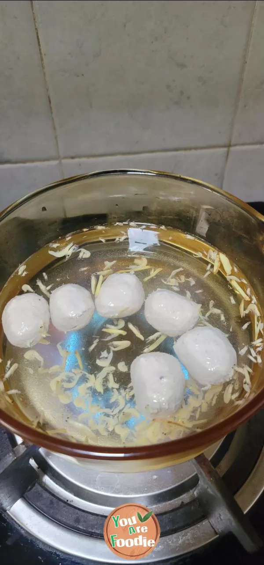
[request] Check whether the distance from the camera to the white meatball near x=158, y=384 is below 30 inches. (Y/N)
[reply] Y
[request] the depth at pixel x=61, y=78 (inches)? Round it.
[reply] 16 inches
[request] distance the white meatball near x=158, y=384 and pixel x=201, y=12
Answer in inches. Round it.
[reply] 9 inches
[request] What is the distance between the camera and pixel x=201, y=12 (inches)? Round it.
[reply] 15 inches
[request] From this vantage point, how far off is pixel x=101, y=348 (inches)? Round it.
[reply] 16 inches
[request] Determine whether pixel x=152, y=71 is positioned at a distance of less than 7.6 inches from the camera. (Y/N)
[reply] N
